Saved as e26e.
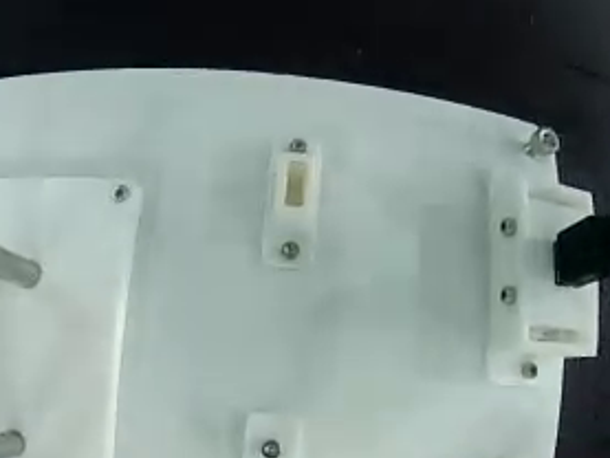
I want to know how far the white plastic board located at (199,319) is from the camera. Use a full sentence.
From the lens, the white plastic board located at (199,319) is about 126 millimetres away.
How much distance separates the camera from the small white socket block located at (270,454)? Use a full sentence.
The small white socket block located at (270,454) appears at a camera distance of 117 millimetres.
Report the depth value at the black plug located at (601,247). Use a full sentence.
The black plug located at (601,247) is at a depth of 98 millimetres.
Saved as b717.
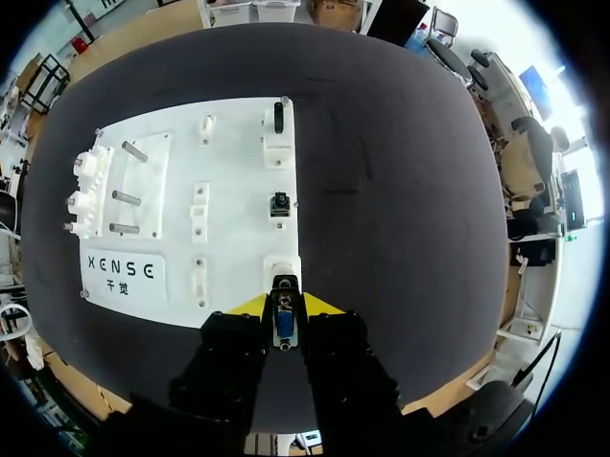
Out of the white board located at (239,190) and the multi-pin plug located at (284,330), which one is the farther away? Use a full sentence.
As for the white board located at (239,190) and the multi-pin plug located at (284,330), the farther away is the white board.
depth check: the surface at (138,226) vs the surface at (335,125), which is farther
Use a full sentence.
Between the surface at (335,125) and the surface at (138,226), the one that lies farther from the camera is the surface at (335,125).
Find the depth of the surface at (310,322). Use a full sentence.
The range from the camera to the surface at (310,322) is 81 millimetres.
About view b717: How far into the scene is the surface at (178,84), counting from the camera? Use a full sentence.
As far as I can tell, the surface at (178,84) is 186 millimetres from the camera.
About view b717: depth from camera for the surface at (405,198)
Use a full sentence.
As far as I can tell, the surface at (405,198) is 224 millimetres from the camera.
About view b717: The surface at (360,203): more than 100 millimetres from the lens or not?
Yes.
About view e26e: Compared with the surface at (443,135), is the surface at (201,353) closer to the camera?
Yes.
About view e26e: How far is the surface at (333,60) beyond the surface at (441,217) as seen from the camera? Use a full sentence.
The front-to-back separation from the surface at (441,217) back to the surface at (333,60) is 22 millimetres.
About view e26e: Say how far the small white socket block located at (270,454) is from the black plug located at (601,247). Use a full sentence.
The actual distance between the small white socket block located at (270,454) and the black plug located at (601,247) is close to 104 millimetres.
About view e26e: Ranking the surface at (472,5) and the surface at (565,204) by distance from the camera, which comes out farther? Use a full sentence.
Checking the surface at (472,5) against the surface at (565,204), the farther from the camera turns out to be the surface at (472,5).
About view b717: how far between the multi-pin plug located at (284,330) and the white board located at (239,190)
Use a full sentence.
Going straight from the multi-pin plug located at (284,330) to the white board located at (239,190) covers 136 millimetres.
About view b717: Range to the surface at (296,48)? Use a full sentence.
The surface at (296,48) is at a depth of 219 millimetres.
